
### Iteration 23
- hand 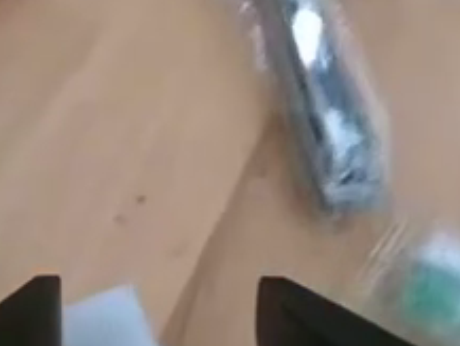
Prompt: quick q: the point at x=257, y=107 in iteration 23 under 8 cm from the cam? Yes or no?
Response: no

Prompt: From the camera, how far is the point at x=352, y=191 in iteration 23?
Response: Somewhere near 17.2 cm.


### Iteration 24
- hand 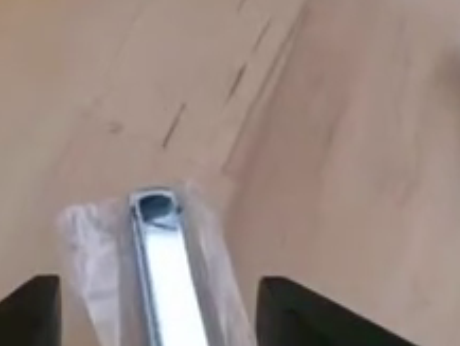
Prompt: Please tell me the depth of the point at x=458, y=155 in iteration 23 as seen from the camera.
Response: Roughly 20.4 cm from the viewpoint.

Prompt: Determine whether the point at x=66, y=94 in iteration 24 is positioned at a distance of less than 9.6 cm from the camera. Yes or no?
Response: no


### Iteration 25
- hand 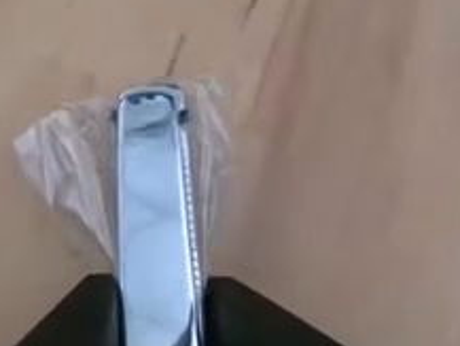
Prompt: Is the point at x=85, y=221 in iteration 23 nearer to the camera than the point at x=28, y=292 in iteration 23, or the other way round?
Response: It looks like the point at x=28, y=292 in iteration 23 is nearer.

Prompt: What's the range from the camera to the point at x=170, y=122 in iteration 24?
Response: I'd estimate 18.1 cm.

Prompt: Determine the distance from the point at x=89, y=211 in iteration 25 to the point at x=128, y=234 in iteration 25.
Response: ~1.3 cm

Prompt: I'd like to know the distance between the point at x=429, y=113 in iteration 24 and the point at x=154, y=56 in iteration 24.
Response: approx 7.7 cm

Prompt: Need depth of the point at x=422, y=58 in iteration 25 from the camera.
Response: The camera is 13.7 cm from the point at x=422, y=58 in iteration 25.

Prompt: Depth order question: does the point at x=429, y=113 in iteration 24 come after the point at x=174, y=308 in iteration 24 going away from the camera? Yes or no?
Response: yes

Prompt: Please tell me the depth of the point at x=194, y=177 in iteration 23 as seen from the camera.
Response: It's about 16.4 cm away.

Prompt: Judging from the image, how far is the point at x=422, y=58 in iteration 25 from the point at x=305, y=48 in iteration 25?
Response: Around 2.2 cm, point to point.

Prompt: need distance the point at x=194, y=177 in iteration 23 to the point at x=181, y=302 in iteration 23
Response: ~3.1 cm

